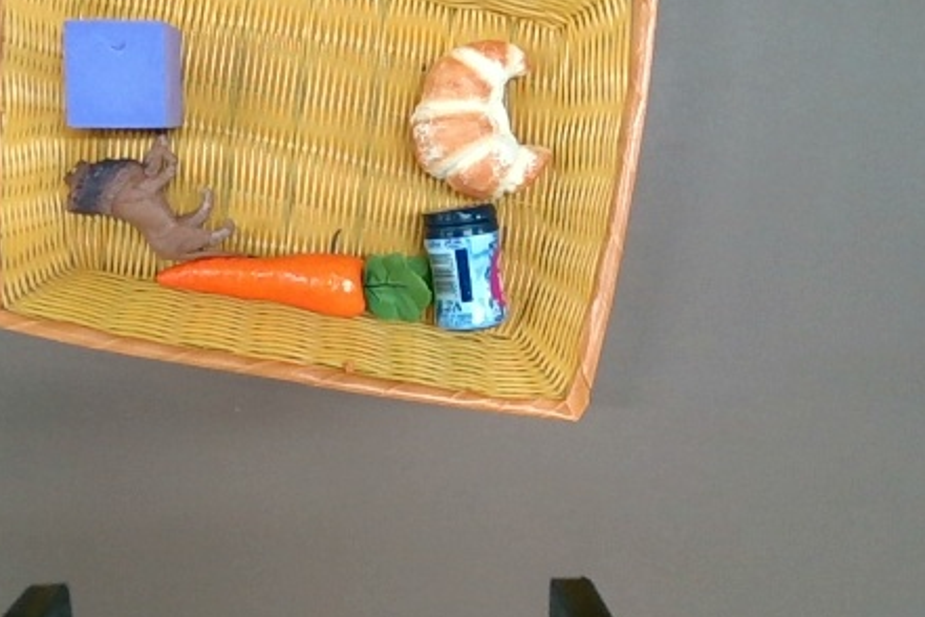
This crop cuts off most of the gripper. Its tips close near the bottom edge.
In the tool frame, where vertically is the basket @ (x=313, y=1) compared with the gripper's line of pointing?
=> Roughly 8.2 inches up.
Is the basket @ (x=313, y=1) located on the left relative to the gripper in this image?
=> yep
